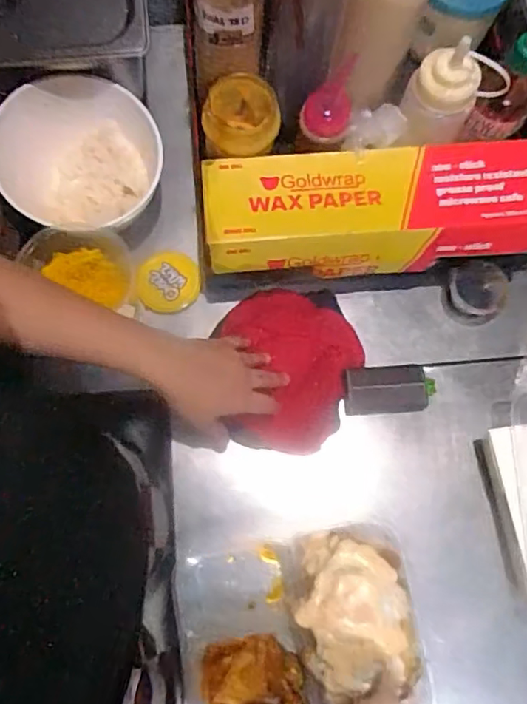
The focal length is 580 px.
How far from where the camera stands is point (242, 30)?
0.53 meters

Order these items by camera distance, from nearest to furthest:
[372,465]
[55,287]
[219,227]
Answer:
[55,287]
[219,227]
[372,465]

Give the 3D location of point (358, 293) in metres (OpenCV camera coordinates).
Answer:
(0.107, -0.067, 0.662)

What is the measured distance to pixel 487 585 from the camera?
1.901 feet

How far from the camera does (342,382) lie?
62.4 cm

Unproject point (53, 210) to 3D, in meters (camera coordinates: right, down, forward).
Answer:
(-0.229, -0.154, 0.625)

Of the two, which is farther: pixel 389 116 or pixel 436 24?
pixel 436 24

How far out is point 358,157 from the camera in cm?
58.1

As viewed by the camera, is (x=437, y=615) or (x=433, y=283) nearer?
(x=437, y=615)

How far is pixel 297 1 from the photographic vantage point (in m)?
0.51

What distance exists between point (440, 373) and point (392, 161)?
22.7 cm

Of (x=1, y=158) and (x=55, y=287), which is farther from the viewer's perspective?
(x=1, y=158)

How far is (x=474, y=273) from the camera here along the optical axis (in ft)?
2.10

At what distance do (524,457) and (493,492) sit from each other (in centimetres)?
5.6

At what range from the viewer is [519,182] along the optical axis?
0.58m

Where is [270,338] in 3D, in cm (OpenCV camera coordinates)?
(0.7, -1.5, 62.6)

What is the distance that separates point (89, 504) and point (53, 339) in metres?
0.27

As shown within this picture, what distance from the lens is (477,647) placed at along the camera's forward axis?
0.58m

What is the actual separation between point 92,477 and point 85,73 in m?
0.43

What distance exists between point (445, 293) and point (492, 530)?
250mm

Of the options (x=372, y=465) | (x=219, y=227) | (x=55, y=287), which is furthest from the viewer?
(x=372, y=465)

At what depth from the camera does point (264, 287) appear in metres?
0.66

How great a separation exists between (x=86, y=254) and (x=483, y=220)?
0.39m
